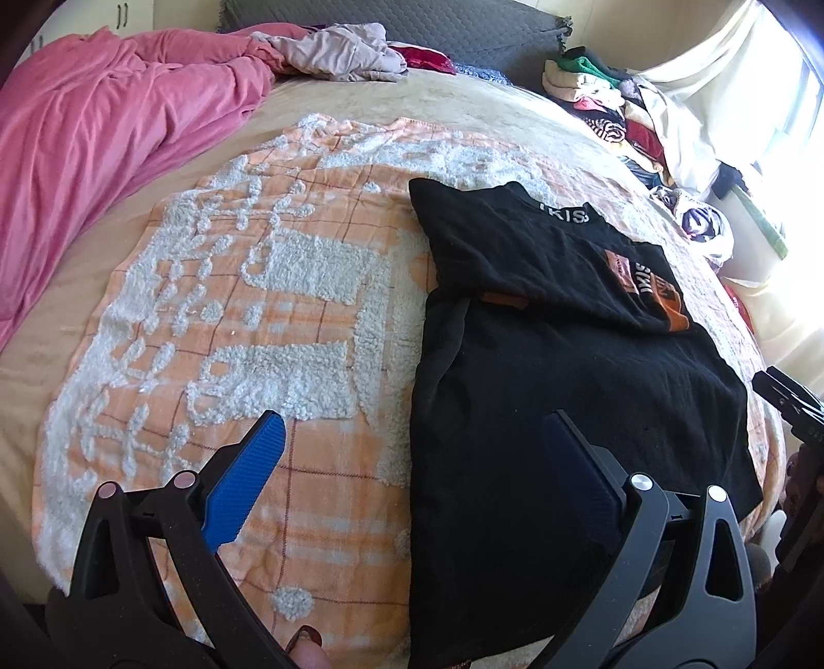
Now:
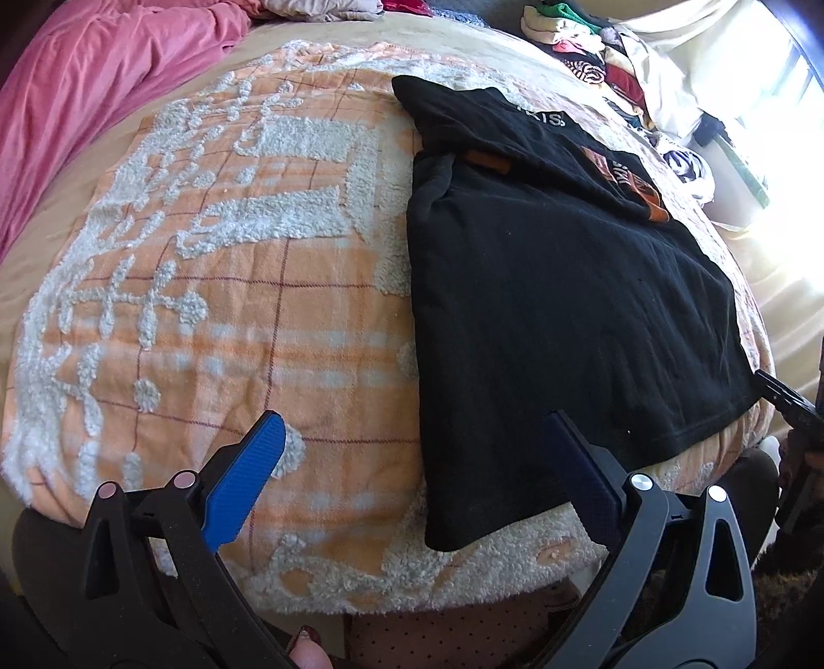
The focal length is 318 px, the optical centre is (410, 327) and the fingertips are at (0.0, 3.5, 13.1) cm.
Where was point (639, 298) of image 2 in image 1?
[642, 452]
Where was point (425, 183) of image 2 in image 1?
[432, 353]
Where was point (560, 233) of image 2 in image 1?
[568, 398]
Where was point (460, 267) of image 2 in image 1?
[458, 465]
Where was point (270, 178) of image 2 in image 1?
[277, 323]
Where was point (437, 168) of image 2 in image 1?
[447, 329]
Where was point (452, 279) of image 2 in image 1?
[450, 479]
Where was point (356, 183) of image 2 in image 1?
[364, 337]
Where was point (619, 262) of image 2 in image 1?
[627, 416]
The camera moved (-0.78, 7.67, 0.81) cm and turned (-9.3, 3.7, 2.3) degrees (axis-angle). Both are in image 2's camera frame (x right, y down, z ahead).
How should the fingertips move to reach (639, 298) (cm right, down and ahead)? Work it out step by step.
Same point in image 1: (642, 452)
Lens distortion: too large to triangulate
Depth by eye ≈ 19.3 cm
Right of the camera ≈ 17.2 cm
Down from the camera ≈ -2.2 cm
From the fingertips = (right, down, depth) − fingertips = (17.2, -2.2, 19.3) − (0.0, 3.5, 13.1) = (17.2, -5.7, 6.2) cm
Between the fingers? no
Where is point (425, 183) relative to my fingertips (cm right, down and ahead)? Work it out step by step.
Same point in image 1: (432, 353)
Lens distortion: too large to triangulate
Depth by eye ≈ 19.1 cm
Right of the camera ≈ 0.9 cm
Down from the camera ≈ -9.4 cm
From the fingertips = (right, down, depth) − fingertips = (0.9, -9.4, 19.1) − (0.0, 3.5, 13.1) = (0.9, -12.9, 6.0) cm
Between the fingers? no
